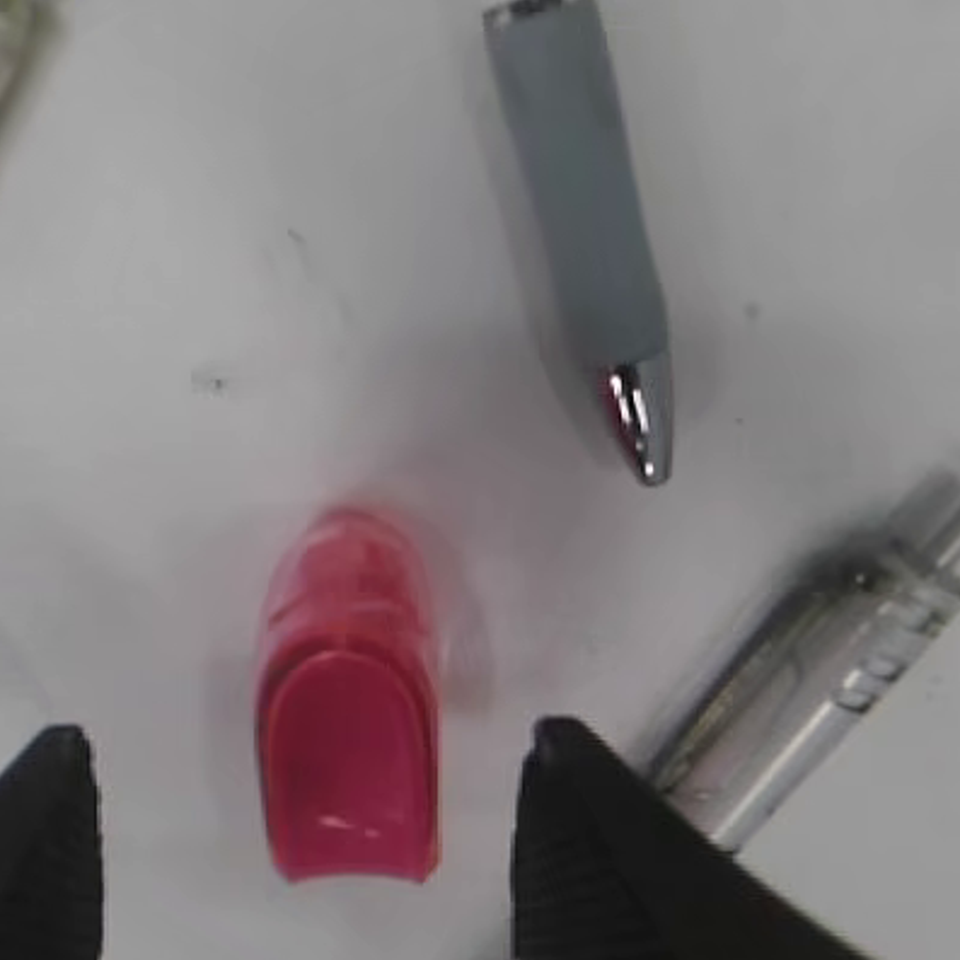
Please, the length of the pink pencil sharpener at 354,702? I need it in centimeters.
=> 4.4 cm
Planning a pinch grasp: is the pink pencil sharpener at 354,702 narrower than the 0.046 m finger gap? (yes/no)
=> Yes
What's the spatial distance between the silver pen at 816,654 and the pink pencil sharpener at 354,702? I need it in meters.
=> 0.061 m
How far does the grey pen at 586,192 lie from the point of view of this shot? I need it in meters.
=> 0.128 m
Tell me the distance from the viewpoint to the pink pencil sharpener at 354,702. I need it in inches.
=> 4.7 in
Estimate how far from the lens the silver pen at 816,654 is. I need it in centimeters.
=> 14.4 cm
